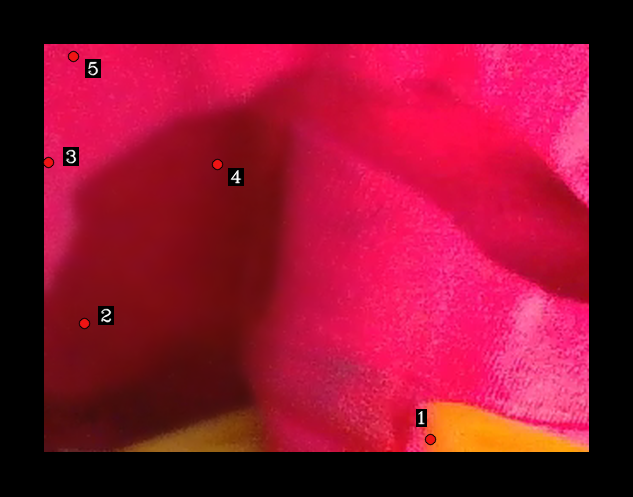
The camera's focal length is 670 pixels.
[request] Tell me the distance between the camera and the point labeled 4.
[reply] ~3.3 in
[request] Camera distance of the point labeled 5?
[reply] ~2.8 in
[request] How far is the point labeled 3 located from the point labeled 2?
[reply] ~0.8 in
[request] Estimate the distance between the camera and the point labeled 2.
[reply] ~3.3 in
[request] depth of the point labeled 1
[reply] ~3.2 in
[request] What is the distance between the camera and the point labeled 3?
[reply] ~2.9 in
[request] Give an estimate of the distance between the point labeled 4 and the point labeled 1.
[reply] ~1.7 in
